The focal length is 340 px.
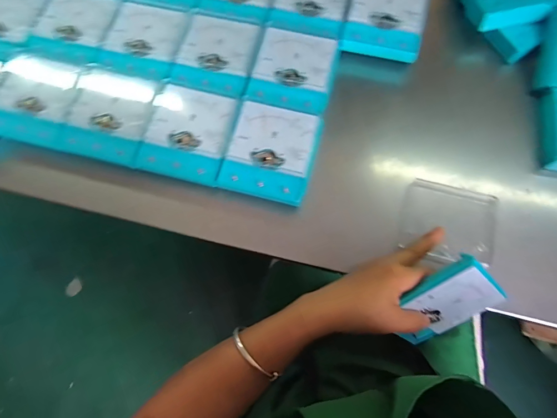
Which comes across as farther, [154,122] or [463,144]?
[463,144]

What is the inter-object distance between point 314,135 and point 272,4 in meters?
0.207

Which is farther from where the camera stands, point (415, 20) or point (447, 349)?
point (447, 349)

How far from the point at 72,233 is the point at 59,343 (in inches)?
14.04

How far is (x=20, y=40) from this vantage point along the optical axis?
448 mm

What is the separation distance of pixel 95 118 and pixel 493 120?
1.708 feet

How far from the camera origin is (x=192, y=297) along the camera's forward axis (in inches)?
43.07

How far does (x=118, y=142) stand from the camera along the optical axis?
40.2 cm

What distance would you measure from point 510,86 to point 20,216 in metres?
1.310

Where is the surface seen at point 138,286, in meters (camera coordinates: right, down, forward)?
(-0.455, 0.252, 1.097)

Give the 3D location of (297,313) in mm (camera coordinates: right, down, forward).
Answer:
(18, 99, 318)

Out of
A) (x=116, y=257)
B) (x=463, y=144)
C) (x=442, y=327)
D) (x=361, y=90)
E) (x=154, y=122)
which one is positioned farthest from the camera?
(x=116, y=257)

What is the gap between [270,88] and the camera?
416mm

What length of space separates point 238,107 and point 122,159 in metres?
0.152

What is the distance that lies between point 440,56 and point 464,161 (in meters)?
0.160

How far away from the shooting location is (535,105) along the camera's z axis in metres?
0.429

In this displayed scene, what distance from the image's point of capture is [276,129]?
0.398 metres

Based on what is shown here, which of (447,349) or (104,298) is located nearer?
(447,349)

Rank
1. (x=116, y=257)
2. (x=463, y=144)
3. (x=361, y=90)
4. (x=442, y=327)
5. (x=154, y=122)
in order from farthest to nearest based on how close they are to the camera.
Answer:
1. (x=116, y=257)
2. (x=463, y=144)
3. (x=361, y=90)
4. (x=154, y=122)
5. (x=442, y=327)

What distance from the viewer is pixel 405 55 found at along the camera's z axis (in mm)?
439

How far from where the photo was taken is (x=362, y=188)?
1.408ft

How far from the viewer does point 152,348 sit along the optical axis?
3.607 feet

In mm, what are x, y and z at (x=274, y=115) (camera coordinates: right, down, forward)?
(-5, -111, 403)
